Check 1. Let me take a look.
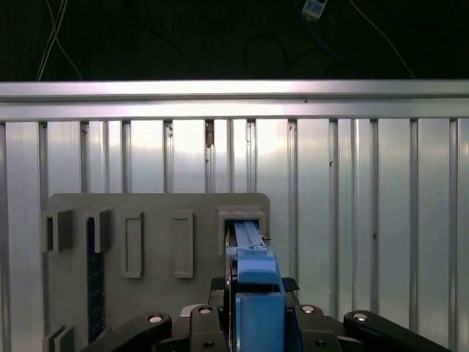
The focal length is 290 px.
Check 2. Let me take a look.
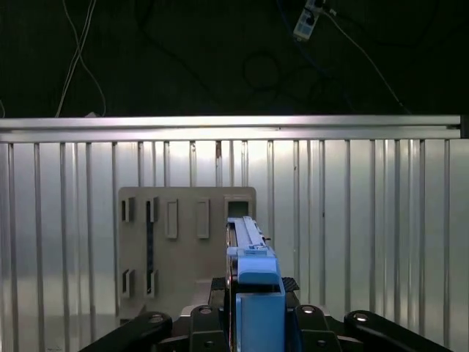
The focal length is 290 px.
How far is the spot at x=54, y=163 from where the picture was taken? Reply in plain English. 443 mm or so.
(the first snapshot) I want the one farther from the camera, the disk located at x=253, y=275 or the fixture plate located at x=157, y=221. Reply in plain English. Farther: the fixture plate
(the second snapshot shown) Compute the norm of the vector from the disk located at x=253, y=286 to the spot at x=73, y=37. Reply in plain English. Roughly 1516 mm in a straight line.
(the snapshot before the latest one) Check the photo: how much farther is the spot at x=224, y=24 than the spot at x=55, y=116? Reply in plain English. About 832 mm further away.
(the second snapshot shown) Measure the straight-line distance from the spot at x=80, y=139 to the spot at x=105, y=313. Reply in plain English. 271 mm or so.
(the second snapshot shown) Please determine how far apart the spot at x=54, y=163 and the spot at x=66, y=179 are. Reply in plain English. Around 30 mm, point to point.
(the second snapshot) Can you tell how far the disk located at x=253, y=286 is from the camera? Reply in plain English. Maybe 125 mm.
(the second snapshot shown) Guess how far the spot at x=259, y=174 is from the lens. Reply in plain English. The spot at x=259, y=174 sits about 450 mm away.
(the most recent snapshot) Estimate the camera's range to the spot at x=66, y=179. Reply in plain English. Approximately 444 mm.
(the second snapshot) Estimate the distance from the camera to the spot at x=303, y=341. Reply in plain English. The spot at x=303, y=341 sits about 95 mm away.
